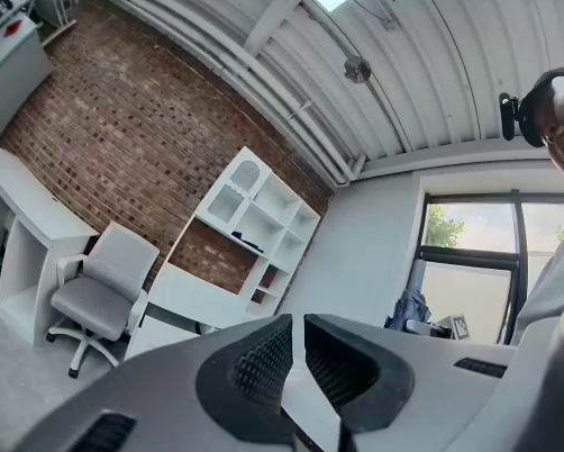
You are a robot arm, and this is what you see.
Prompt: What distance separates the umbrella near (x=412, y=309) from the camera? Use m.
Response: 0.27

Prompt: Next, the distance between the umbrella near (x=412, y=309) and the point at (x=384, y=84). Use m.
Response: 1.76

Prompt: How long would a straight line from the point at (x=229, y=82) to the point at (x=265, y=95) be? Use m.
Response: 0.46

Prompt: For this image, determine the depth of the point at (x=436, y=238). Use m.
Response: 1.26

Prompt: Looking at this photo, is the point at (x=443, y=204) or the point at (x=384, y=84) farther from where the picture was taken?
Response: point at (x=443, y=204)

